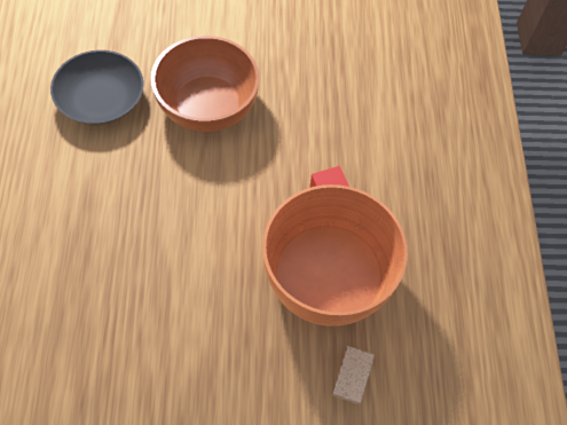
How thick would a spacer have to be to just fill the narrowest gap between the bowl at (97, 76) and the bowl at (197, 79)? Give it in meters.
0.017 m
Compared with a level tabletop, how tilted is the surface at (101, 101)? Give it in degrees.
0°
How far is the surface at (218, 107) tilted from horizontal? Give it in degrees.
0°
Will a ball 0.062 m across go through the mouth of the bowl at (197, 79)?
yes
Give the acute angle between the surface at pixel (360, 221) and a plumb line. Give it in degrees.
15°
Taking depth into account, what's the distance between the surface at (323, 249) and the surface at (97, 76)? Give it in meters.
0.383 m
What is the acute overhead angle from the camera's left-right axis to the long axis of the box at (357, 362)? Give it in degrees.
71°
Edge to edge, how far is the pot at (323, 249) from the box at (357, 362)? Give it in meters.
0.023 m
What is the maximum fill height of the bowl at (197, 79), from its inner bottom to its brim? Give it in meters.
0.048 m
